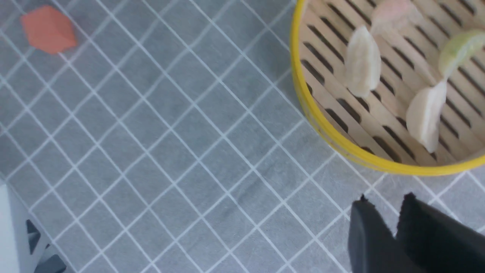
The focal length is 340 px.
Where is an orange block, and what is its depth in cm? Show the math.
Position in the image: (47, 27)
Endpoints: (27, 38), (70, 21)
Size in the image = sqrt((70 - 27)**2 + (38 - 21)**2) = 46 px
Physical size ~ 5.3 cm
Distance from the camera = focal length * physical size / size in the image = 340 * 5.3 / 46 = 39.2 cm
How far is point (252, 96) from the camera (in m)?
0.379
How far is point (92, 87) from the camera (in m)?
0.415
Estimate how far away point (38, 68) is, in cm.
42.9
